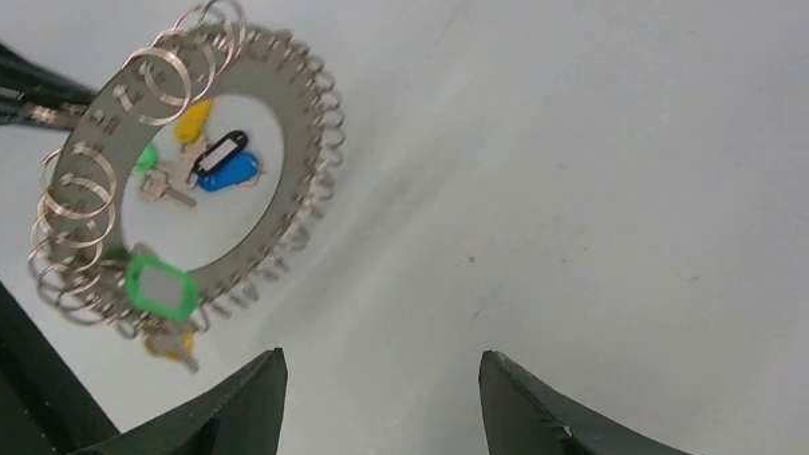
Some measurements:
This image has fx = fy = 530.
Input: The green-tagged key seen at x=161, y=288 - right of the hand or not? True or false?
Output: false
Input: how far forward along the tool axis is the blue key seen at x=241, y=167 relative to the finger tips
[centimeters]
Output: 23.9 cm
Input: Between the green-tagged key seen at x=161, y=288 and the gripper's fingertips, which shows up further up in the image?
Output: the green-tagged key seen at x=161, y=288
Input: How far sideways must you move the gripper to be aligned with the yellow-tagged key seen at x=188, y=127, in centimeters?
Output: left: 15.2 cm
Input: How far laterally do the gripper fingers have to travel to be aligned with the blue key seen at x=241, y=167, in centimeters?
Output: left: 10.5 cm
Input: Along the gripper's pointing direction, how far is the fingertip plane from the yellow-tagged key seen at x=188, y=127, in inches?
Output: 10.9 in
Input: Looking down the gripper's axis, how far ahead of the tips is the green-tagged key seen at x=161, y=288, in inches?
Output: 2.5 in
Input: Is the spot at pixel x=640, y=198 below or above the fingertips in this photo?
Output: above
